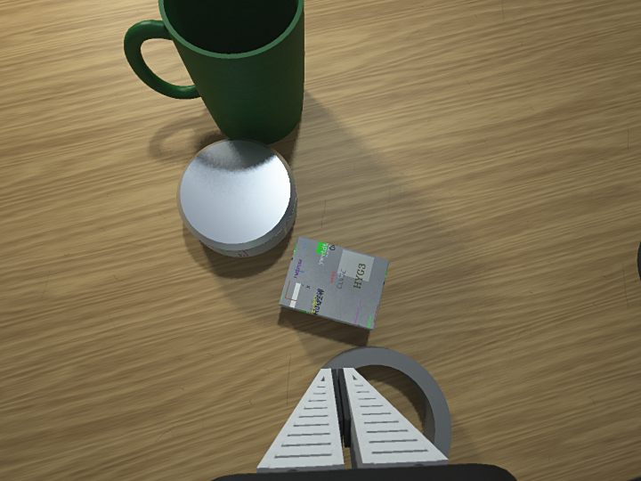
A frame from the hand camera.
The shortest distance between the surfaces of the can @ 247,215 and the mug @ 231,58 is 8 millimetres.
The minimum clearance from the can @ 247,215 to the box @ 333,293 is 11 millimetres.
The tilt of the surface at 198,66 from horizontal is 90 deg.
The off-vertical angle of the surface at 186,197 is 90 deg.
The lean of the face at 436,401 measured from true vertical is 90 deg.
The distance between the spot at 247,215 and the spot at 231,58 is 99 millimetres.
